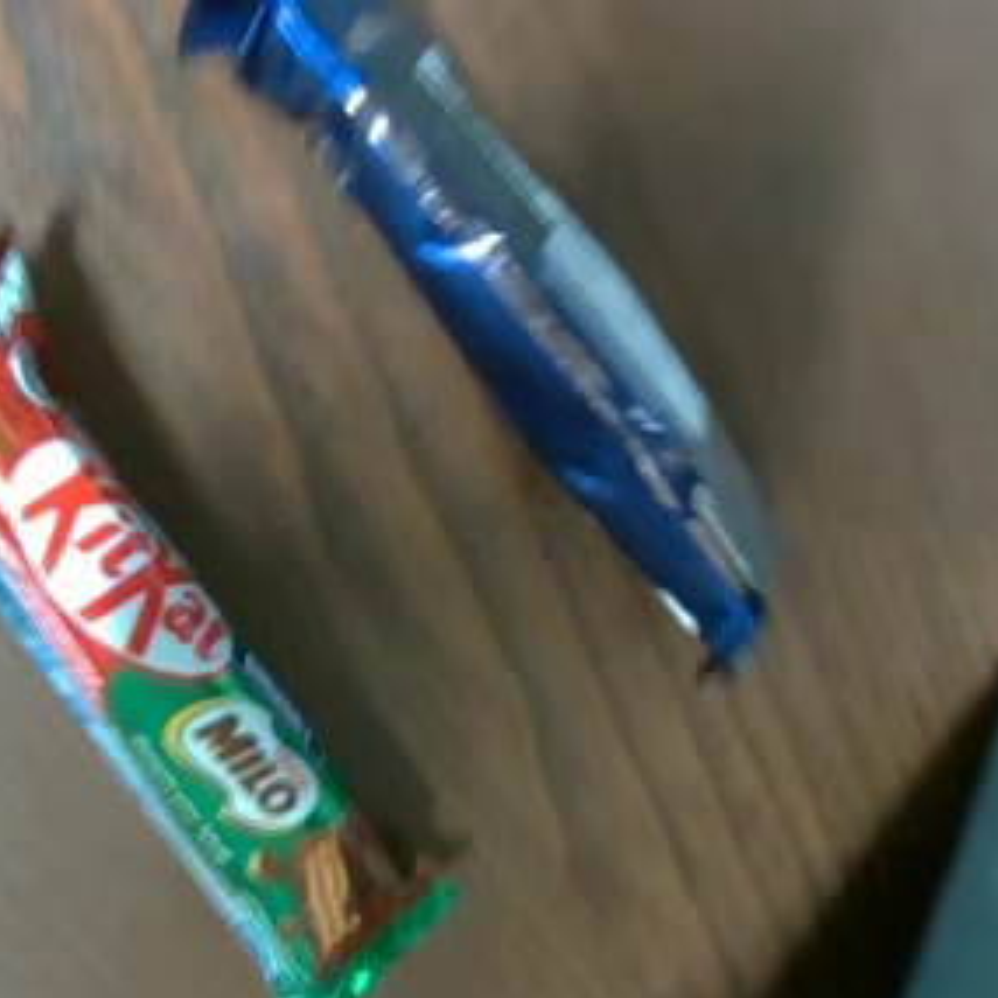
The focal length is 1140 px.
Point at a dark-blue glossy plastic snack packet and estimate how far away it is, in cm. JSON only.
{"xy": [344, 64], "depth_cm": 15.2}
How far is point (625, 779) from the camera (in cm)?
23.2
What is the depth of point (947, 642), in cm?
25.9
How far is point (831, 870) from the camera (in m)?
0.261
